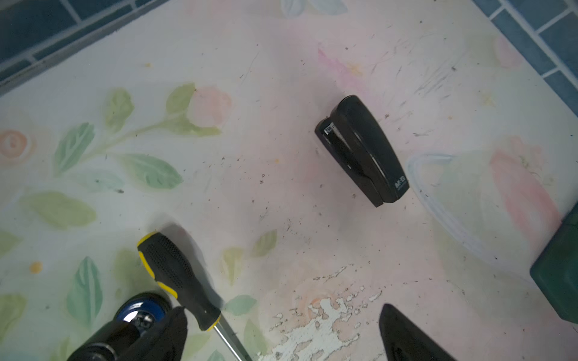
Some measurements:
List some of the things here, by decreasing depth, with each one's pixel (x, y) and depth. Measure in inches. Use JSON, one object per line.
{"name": "black stapler", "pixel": [350, 133], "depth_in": 7.0}
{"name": "black yellow screwdriver", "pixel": [164, 262], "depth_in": 6.0}

